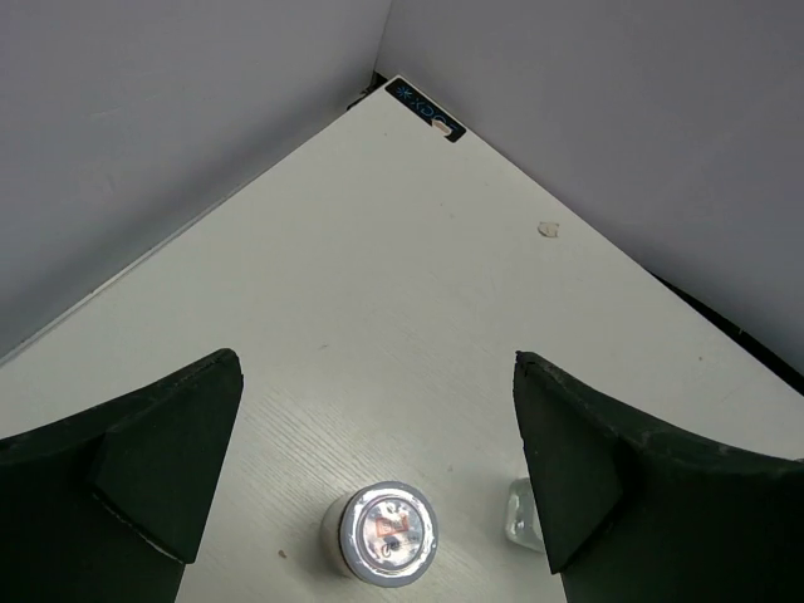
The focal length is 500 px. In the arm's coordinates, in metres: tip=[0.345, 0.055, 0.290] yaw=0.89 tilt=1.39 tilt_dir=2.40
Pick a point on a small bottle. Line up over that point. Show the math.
Small bottle: at (523, 528)
Going straight down, the gripper lands at: (274, 488)
Gap right in the image ≈ 0.213 m
Gap up in the image ≈ -0.023 m
Image right, in the arm's axes = (cos(yaw), sin(yaw)) = (cos(0.89), sin(0.89)) = (0.629, 0.777)
Image up, in the arm's axes = (-sin(yaw), cos(yaw)) = (-0.777, 0.629)
Move = gap right · image right + gap up · image up = 0.213 · (0.629, 0.777) + (-0.023) · (-0.777, 0.629) = (0.152, 0.151) m
Target = tip + move = (0.345, 0.055) + (0.152, 0.151) = (0.497, 0.206) m
Distance to move = √(0.152² + 0.151²) = 0.214 m
Lined up to begin with (within 0.02 m)? 0.214 ≥ 0.02, so no
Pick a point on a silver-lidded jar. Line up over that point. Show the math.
Silver-lidded jar: at (381, 528)
Going straight down, the gripper lands at: (274, 488)
Gap right in the image ≈ 0.058 m
Gap up in the image ≈ -0.033 m
Image right, in the arm's axes = (cos(yaw), sin(yaw)) = (cos(0.89), sin(0.89)) = (0.629, 0.777)
Image up, in the arm's axes = (-sin(yaw), cos(yaw)) = (-0.777, 0.629)
Move = gap right · image right + gap up · image up = 0.058 · (0.629, 0.777) + (-0.033) · (-0.777, 0.629) = (0.062, 0.024) m
Target = tip + move = (0.345, 0.055) + (0.062, 0.024) = (0.407, 0.079) m
Distance to move = √(0.062² + 0.024²) = 0.066 m
Lined up to begin with (within 0.02 m)? 0.066 ≥ 0.02, so no
